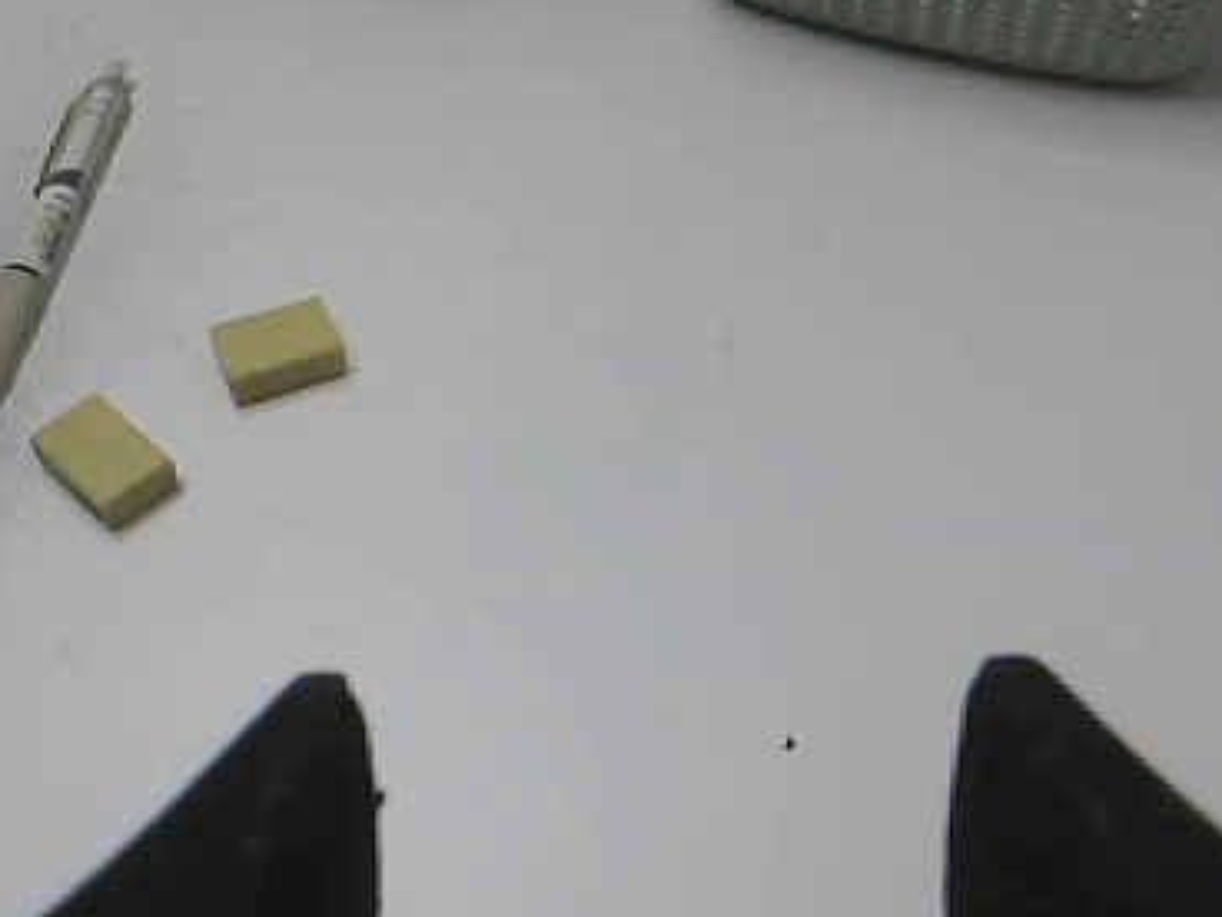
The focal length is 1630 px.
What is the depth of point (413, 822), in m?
0.351
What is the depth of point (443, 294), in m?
0.446
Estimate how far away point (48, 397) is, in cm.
42.0
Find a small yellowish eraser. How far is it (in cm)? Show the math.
Pixel: (117, 470)
Opposite edges: (60, 415), (152, 507)
Size in pixels = √((152 − 60)² + (507 − 415)²) = 130 px
Physical size ≈ 3.3 cm
Distance from the camera = focal length × physical size ÷ size in pixels = 1630 × 3.3 ÷ 130 = 41.4 cm
